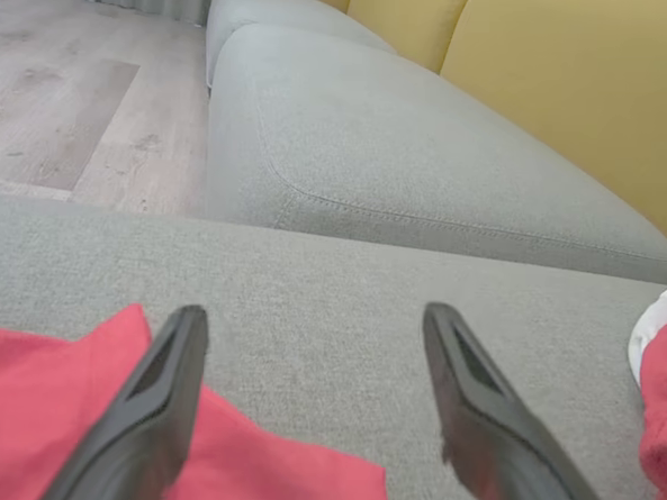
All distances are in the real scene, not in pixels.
Please determine how far apart the spot at pixel <287, 321> and the spot at pixel <313, 93> are. Tell me briefly. Around 0.59 metres, point to point.
Let me know whether the spot at pixel <287, 321> is farther from the camera than 0.52 metres. Yes or no? No.
Taking depth into account, what's the distance between the spot at pixel <647, 33> and the spot at pixel <349, 3>? Tell me briefly. Around 1.84 metres.
The spot at pixel <150, 138> and the spot at pixel <647, 33>: which one is nearer to the camera? Tell me briefly. The spot at pixel <647, 33> sits closer.
Give me the range from the camera to the spot at pixel <145, 118>. Tell me briefly. The spot at pixel <145, 118> sits about 1.57 metres away.
Give me the range from the camera to the spot at pixel <313, 93>. Tell me briefly. The camera is 0.79 metres from the spot at pixel <313, 93>.
Does the spot at pixel <349, 3> lie beyond 4 metres of the camera? Yes or no? No.
